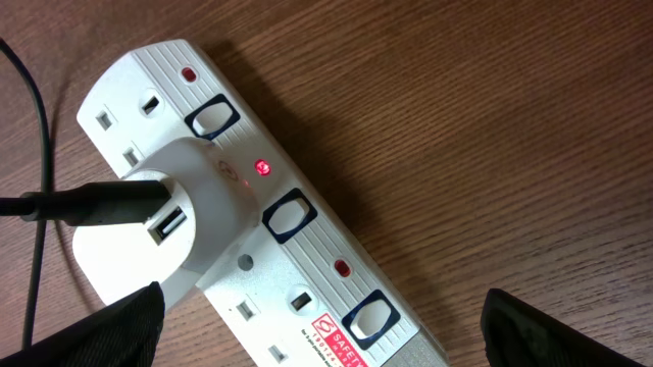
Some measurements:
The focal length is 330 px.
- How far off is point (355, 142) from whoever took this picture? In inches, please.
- About 6.0 inches.
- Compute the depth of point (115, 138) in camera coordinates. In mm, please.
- About 148 millimetres.
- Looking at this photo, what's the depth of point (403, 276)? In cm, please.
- About 15.1 centimetres.
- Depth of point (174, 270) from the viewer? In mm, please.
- About 108 millimetres.
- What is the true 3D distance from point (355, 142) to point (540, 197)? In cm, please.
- About 8.2 centimetres.
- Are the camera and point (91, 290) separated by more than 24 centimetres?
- Nope.
